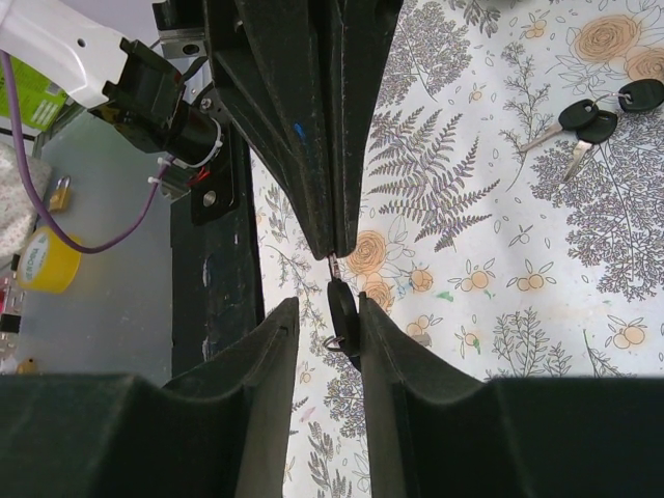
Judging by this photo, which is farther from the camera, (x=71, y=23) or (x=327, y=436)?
(x=71, y=23)

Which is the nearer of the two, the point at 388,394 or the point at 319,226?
the point at 388,394

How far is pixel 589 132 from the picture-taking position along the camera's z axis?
277 millimetres

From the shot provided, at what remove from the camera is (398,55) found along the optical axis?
1.293 ft

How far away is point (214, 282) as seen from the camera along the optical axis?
0.438 m

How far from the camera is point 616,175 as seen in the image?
0.867 feet

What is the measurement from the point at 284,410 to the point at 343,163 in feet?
0.241

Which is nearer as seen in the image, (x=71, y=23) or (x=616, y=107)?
(x=616, y=107)

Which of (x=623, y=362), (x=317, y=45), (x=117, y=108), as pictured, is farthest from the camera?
(x=117, y=108)

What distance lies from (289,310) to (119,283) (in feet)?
1.618

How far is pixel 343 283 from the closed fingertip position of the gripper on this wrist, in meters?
0.010

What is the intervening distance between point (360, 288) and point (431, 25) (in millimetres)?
259

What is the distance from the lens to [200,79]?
0.578 metres

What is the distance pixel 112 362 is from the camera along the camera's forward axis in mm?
497

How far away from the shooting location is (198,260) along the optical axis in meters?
0.462

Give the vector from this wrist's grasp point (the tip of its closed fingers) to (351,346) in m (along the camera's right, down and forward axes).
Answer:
(0.008, 0.014, -0.003)

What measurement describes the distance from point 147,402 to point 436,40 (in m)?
0.414

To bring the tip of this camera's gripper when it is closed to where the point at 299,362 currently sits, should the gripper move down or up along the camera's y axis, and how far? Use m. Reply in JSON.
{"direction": "down", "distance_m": 0.075}

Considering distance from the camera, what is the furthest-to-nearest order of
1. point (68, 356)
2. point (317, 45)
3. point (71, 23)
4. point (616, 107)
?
point (68, 356)
point (71, 23)
point (616, 107)
point (317, 45)

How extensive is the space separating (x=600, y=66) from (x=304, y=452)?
36.6 cm

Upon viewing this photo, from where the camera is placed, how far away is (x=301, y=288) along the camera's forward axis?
1.225 ft

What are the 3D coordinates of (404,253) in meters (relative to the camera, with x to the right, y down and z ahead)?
(0.058, 0.000, 0.329)

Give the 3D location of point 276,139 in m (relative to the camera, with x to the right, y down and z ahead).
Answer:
(-0.019, -0.039, 0.138)

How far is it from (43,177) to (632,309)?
35.31 inches

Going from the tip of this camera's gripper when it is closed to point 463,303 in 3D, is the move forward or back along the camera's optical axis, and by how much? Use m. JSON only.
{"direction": "forward", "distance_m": 0.144}

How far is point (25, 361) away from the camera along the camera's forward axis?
60.3 centimetres

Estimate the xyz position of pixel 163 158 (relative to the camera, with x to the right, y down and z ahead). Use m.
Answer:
(-0.235, -0.133, 0.564)
